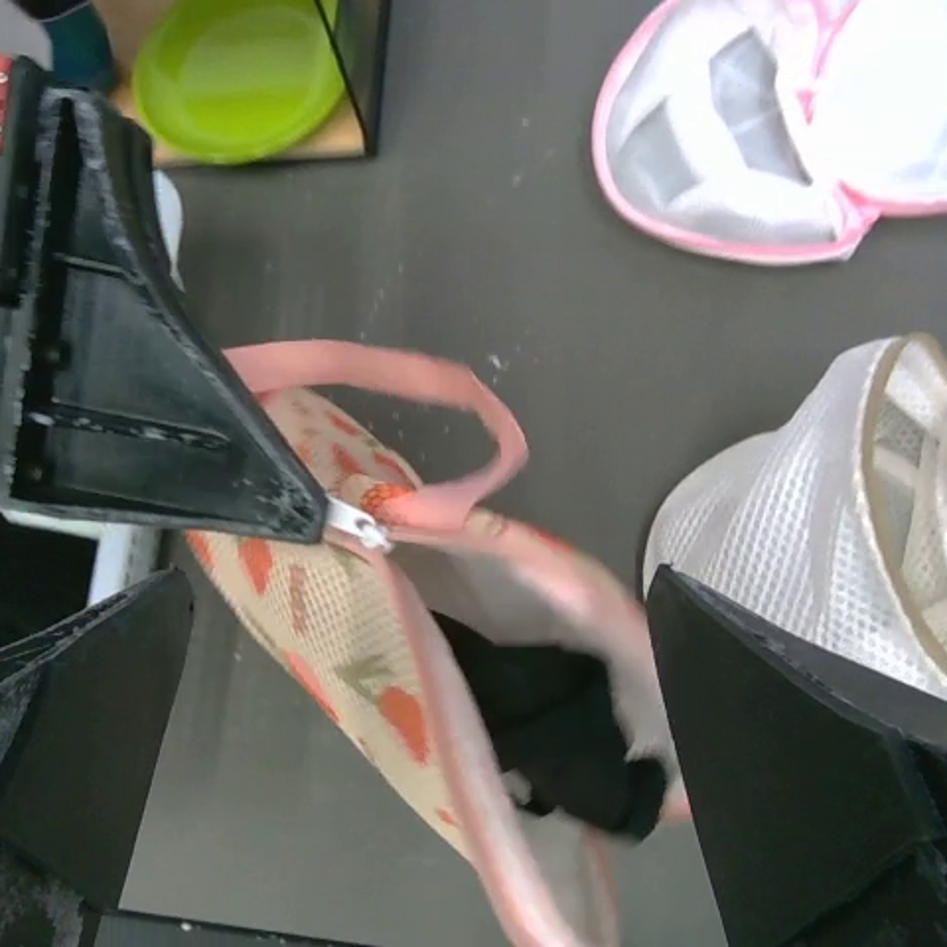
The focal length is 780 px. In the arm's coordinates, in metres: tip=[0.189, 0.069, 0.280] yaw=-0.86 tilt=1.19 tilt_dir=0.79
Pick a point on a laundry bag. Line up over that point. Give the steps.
Laundry bag: pixel (344, 610)
Going straight down, the gripper lands at: (467, 631)
Gap right in the image ~ -0.035 m
Gap up in the image ~ 0.005 m
Image right, in the arm's axes = (cos(yaw), sin(yaw)) = (cos(-0.86), sin(-0.86)) = (0.652, -0.758)
Image up, in the arm's axes = (-sin(yaw), cos(yaw)) = (0.758, 0.652)
Move = gap right * image right + gap up * image up = -0.035 * (0.652, -0.758) + 0.005 * (0.758, 0.652) = (-0.019, 0.030) m
New position = tip + move = (0.189, 0.069) + (-0.019, 0.030) = (0.170, 0.099) m
Distance to move = sqrt((-0.019)**2 + 0.030**2) = 0.036 m
Already lined up (within 0.02 m)? 0.036 >= 0.02, so no
